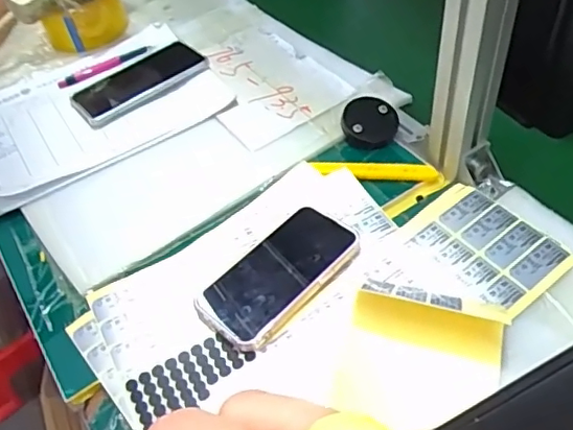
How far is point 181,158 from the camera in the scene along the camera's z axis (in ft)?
2.114

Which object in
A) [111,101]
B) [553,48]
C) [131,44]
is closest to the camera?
[553,48]

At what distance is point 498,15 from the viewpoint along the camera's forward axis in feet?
1.511

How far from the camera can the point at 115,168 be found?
0.636m

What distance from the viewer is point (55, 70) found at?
2.554 ft

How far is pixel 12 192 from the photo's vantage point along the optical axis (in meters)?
0.613

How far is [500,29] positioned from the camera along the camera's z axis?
0.472 meters

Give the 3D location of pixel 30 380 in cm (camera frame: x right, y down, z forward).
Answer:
(-54.5, 35.3, 125.6)

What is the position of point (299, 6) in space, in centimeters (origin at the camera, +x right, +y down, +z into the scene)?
(2.4, -38.2, 107.8)

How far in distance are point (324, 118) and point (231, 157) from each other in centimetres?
11.1

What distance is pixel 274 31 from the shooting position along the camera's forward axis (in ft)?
2.573

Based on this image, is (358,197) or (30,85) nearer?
(358,197)

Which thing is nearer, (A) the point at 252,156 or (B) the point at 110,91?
(A) the point at 252,156

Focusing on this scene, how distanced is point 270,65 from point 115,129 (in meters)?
0.207

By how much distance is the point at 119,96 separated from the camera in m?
0.710

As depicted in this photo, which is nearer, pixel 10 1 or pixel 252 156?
pixel 252 156

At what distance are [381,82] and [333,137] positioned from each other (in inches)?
3.61

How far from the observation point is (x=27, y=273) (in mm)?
562

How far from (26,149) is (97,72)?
152 mm

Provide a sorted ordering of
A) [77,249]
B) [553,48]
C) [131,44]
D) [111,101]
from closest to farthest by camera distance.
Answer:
[553,48] < [77,249] < [111,101] < [131,44]

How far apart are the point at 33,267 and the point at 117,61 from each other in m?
0.324

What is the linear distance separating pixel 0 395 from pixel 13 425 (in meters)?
0.093

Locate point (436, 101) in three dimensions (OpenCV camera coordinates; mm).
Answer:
(141, -107, 554)
